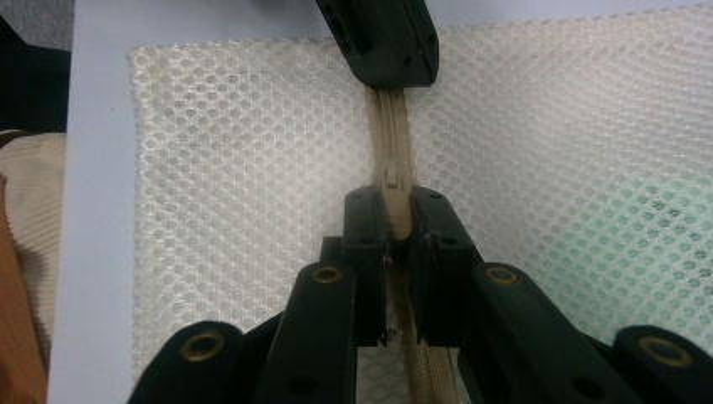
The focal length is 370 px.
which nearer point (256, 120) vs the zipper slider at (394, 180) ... zipper slider at (394, 180)
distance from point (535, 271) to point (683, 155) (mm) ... 66
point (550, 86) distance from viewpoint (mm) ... 132
